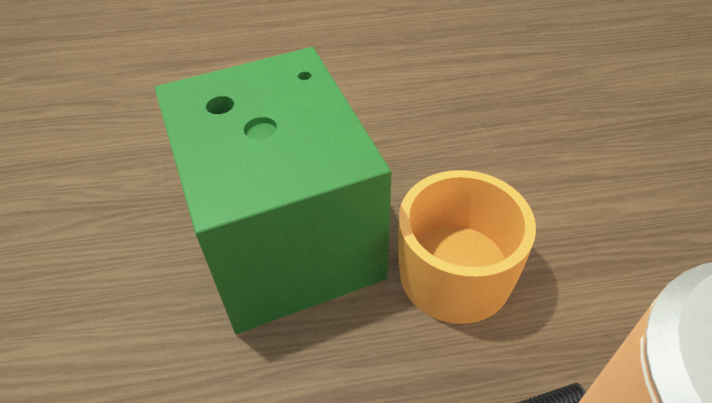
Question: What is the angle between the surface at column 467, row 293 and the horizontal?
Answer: 89 deg

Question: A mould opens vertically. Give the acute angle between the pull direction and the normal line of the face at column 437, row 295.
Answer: 87 deg

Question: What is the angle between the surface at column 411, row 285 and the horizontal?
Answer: 86 deg

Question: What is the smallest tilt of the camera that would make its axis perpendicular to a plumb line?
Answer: 50 deg

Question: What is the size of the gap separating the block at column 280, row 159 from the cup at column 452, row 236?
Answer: 0.004 m

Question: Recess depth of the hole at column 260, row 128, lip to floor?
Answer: 0.003 m

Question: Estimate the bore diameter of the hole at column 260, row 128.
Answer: 0.014 m

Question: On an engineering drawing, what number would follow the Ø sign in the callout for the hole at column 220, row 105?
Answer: 0.012 m

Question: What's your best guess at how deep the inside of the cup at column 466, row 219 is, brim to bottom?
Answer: 0.034 m

